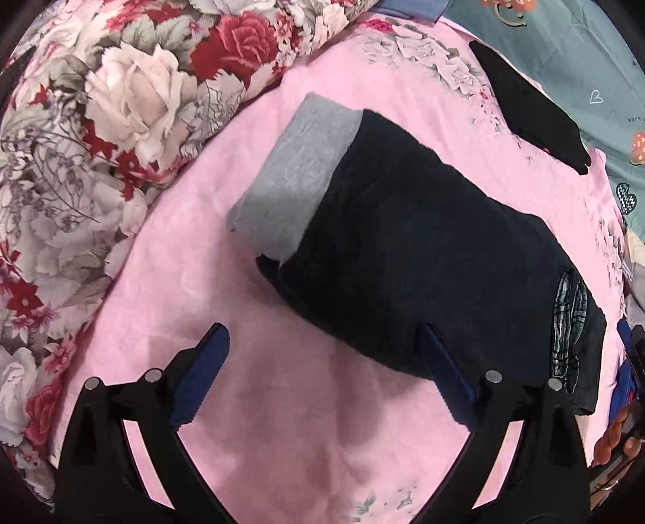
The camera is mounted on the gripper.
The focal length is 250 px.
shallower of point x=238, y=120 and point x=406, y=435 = Point x=406, y=435.
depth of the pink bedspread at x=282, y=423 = 0.109 m.
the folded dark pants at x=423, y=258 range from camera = 0.120 m.
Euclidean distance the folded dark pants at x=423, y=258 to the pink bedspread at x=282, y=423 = 0.114 m.
